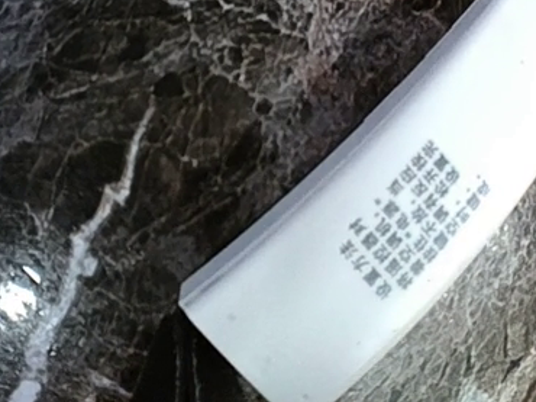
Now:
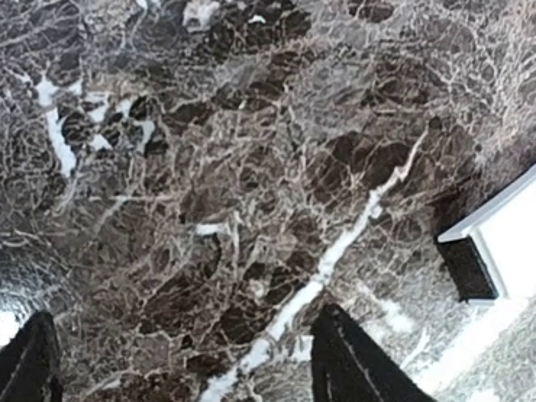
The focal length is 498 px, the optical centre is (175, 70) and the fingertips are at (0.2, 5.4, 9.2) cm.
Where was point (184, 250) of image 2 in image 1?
out of view
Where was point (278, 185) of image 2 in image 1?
out of view
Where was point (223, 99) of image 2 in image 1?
out of view
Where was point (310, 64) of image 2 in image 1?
out of view
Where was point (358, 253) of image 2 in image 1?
[78, 333]
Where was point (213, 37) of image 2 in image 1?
out of view
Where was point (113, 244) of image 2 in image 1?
out of view
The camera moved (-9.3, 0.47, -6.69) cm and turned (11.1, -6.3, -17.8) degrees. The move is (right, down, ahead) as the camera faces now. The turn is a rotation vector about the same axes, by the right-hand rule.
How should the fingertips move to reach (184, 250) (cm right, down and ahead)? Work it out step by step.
Match in image 1: out of view, so can't triangulate
Depth by eye ≈ 15.8 cm
Right of the camera ≈ 0.3 cm
Down from the camera ≈ 6.0 cm
Offset = (right, down, depth) - fingertips = (0.3, 6.0, 15.8) - (0.2, 5.4, 9.2) = (0.1, 0.6, 6.6) cm
If I closed now, would that point be between the fingertips? no
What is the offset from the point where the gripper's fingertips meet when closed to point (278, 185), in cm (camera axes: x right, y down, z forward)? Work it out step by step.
Match in image 1: out of view, so can't triangulate
Depth by eye ≈ 16.6 cm
Right of the camera ≈ 3.6 cm
Down from the camera ≈ 3.9 cm
Offset = (right, down, depth) - fingertips = (3.6, 3.9, 16.6) - (0.2, 5.4, 9.2) = (3.4, -1.5, 7.4) cm
If I closed now, would that point be between the fingertips? no
